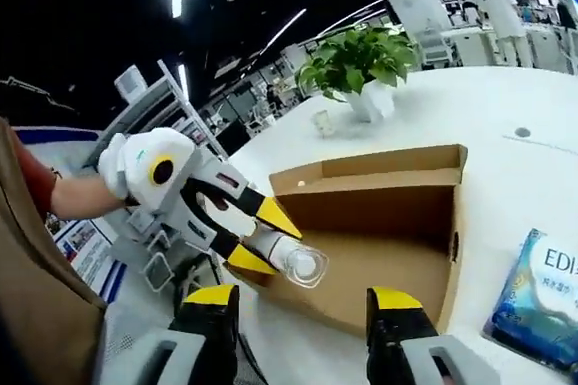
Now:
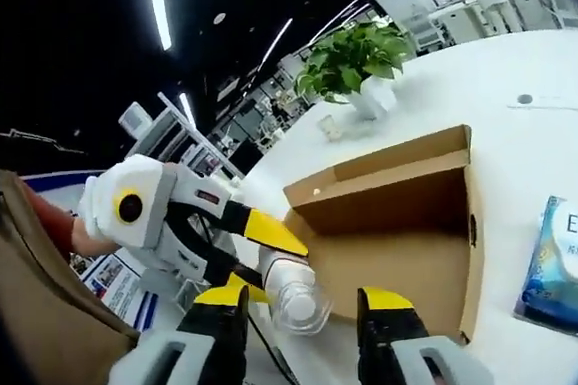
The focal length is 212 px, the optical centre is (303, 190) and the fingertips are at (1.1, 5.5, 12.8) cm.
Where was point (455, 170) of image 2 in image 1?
[445, 187]
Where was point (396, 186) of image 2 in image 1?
[384, 192]
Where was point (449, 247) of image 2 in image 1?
[429, 260]
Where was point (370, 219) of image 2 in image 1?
[353, 219]
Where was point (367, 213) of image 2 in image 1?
[351, 213]
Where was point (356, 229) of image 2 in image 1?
[337, 227]
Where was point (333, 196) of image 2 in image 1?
[319, 191]
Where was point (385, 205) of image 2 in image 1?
[370, 208]
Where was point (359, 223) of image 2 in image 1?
[341, 222]
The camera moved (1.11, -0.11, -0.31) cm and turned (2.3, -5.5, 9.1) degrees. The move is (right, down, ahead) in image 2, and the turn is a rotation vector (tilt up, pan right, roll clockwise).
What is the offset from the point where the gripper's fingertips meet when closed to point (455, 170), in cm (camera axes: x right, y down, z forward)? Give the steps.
In image 1: (445, 187)
Lens distortion: too large to triangulate
Estimated depth ≈ 17.0 cm
Right of the camera ≈ 15.1 cm
Down from the camera ≈ -2.0 cm
Offset = (right, down, depth) - fingertips = (15.1, -2.0, 17.0) - (1.1, 5.5, 12.8) = (14.0, -7.5, 4.2) cm
Between the fingers? no
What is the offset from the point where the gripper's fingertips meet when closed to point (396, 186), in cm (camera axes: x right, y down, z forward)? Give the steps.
In image 1: (384, 192)
Lens distortion: too large to triangulate
Estimated depth ≈ 23.1 cm
Right of the camera ≈ 10.9 cm
Down from the camera ≈ -0.5 cm
Offset = (right, down, depth) - fingertips = (10.9, -0.5, 23.1) - (1.1, 5.5, 12.8) = (9.8, -6.0, 10.3) cm
Between the fingers? no
